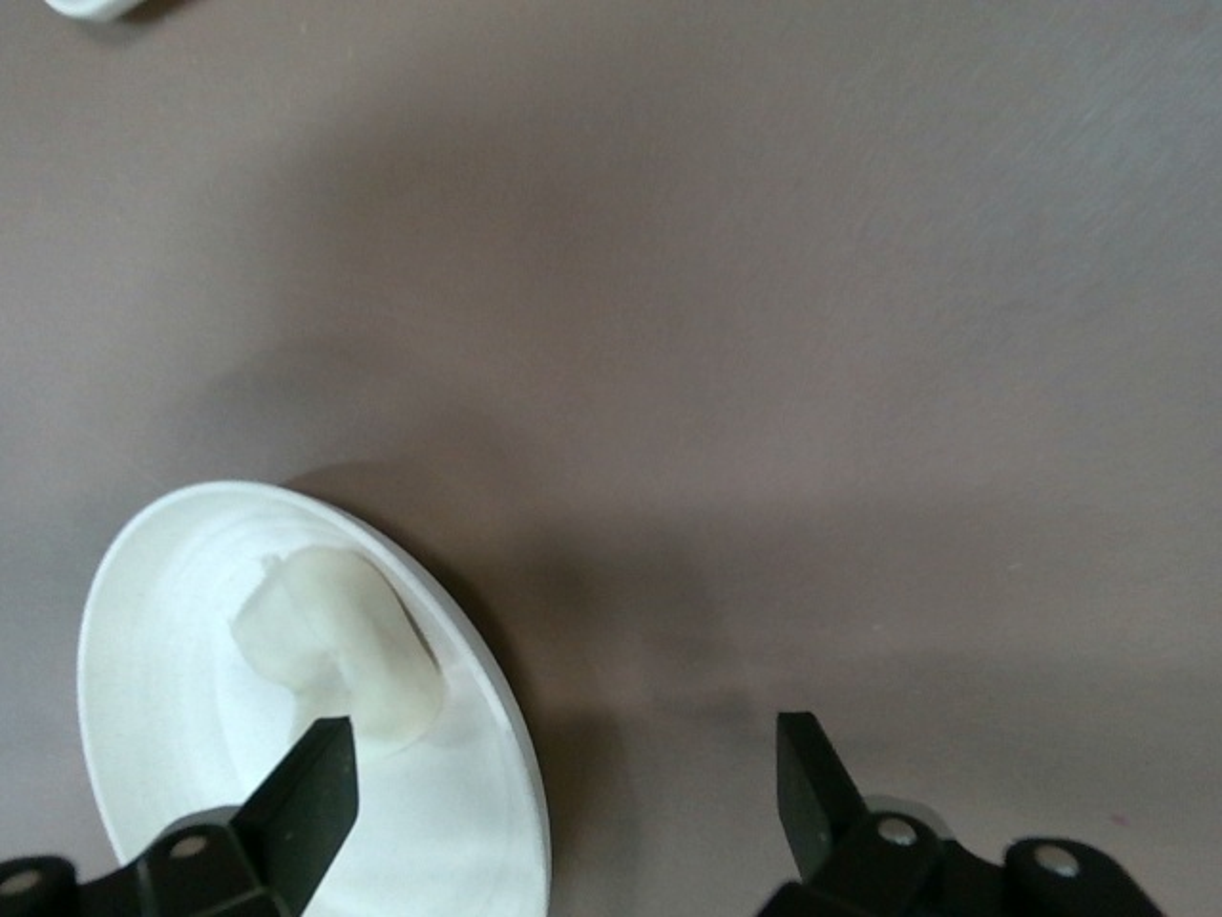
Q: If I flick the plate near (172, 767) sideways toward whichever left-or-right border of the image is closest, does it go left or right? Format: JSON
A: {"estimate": "left"}
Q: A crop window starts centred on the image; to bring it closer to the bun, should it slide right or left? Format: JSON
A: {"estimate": "left"}
